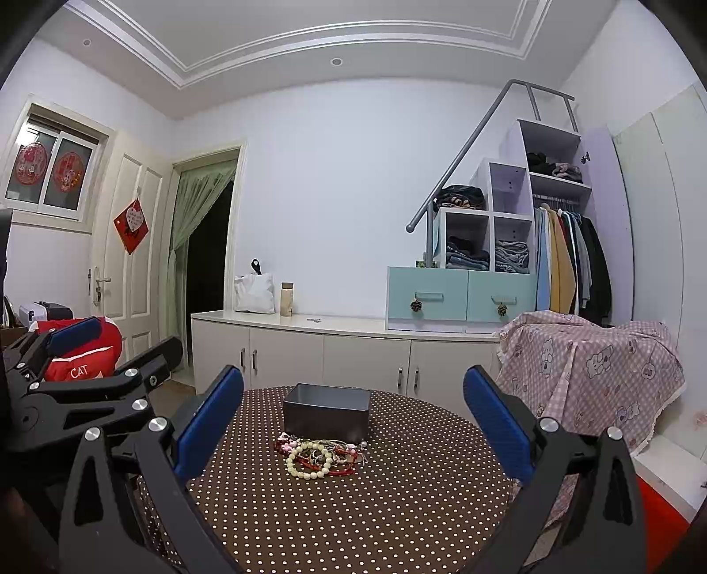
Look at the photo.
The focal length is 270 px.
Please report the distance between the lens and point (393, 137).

160.6 cm

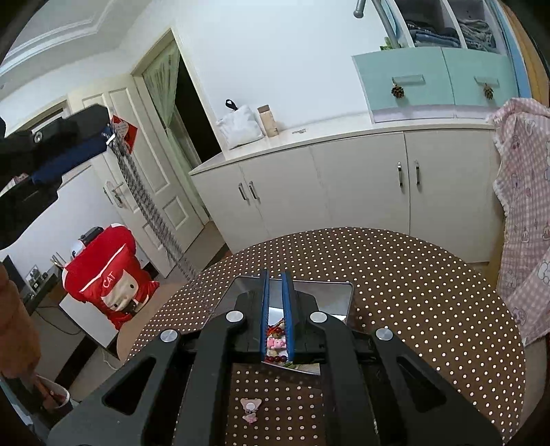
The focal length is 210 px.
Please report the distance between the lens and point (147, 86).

163.8 cm

